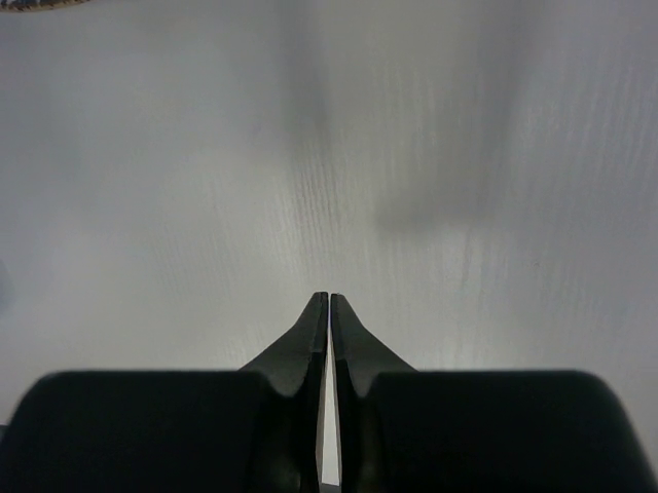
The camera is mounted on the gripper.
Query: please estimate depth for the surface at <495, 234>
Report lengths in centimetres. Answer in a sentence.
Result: The surface at <495, 234> is at a depth of 16.3cm.
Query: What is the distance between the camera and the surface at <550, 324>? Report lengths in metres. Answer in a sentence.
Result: The distance from the camera to the surface at <550, 324> is 0.174m.
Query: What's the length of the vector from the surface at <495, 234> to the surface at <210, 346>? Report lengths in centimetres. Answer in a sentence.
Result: distance from the surface at <495, 234> to the surface at <210, 346> is roughly 16.7cm
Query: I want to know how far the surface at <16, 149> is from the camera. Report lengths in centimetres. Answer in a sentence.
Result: From the viewpoint of this photo, the surface at <16, 149> is 20.5cm away.
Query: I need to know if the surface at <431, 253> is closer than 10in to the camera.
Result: yes
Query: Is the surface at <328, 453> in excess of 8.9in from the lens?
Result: no
